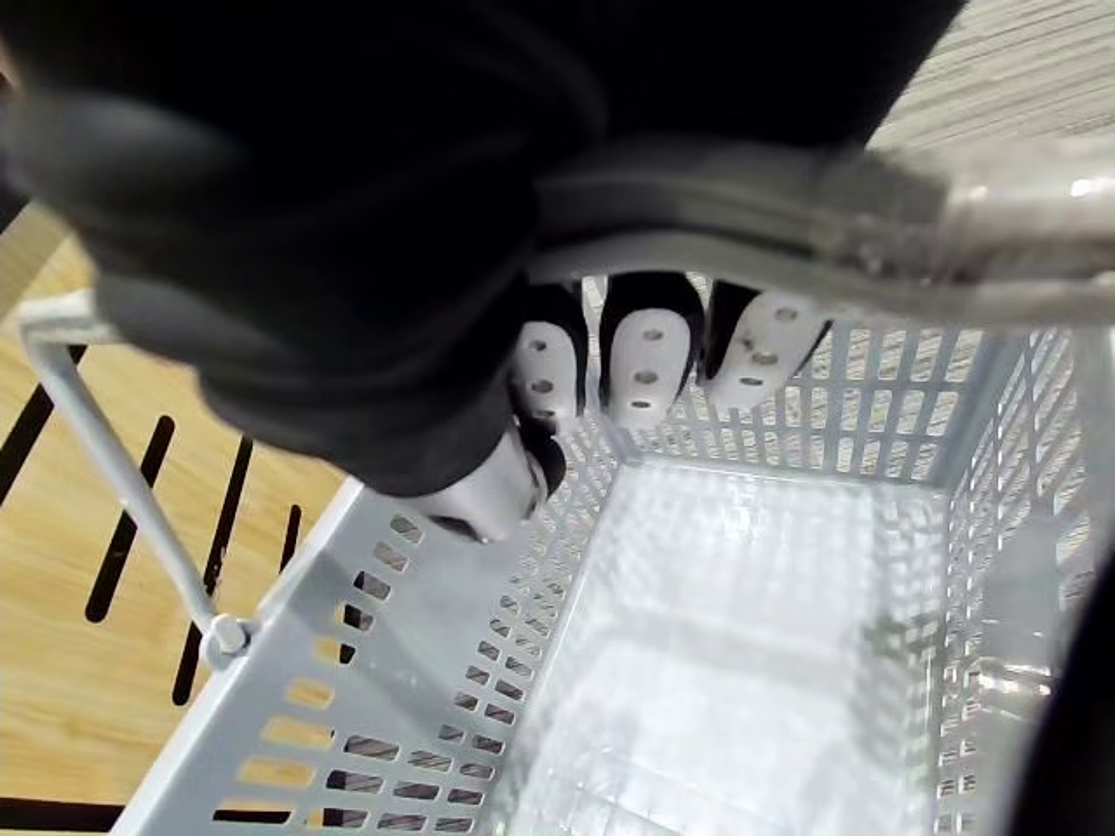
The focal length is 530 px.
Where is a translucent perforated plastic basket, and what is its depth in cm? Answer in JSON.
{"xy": [756, 626], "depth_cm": 30.2}
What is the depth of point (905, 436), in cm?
28.1
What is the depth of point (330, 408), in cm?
6.2
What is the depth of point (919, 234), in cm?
5.6
